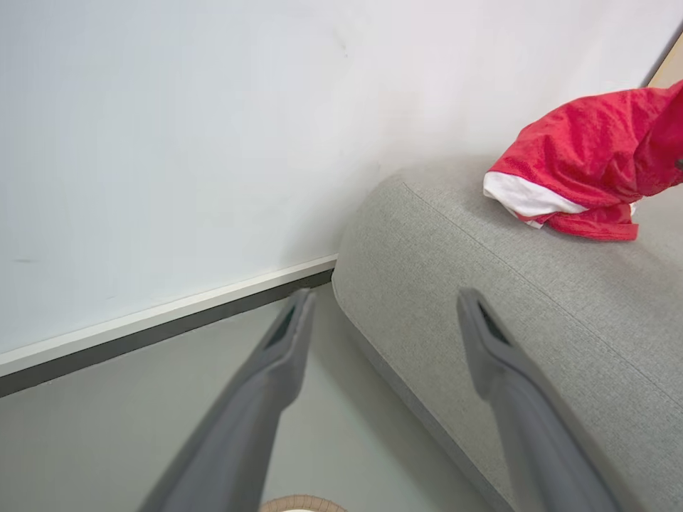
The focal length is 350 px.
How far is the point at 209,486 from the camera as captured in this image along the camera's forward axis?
55mm

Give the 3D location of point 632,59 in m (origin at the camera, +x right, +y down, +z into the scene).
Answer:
(0.925, -0.634, 1.010)

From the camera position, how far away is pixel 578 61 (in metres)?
0.81

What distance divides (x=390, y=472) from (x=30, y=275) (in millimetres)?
493

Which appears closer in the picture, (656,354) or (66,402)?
(656,354)

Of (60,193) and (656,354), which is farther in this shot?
(60,193)

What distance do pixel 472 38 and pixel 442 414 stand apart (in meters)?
0.59

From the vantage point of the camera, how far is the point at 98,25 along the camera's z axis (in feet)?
1.00

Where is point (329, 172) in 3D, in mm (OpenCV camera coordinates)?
(-17, -133, 565)

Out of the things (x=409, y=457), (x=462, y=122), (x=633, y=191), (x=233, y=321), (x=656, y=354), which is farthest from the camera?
(x=462, y=122)

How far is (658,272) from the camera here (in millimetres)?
344

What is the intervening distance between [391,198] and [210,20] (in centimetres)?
26.3

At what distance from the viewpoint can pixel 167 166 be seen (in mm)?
413

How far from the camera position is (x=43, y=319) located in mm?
433

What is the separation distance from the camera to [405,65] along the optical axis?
521mm

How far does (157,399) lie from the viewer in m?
0.49

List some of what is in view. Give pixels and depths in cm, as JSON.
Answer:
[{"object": "red clothing", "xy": [606, 152], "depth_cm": 33.1}, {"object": "grey seat", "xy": [563, 299], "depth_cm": 31.8}]

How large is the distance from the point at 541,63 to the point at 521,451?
907 millimetres
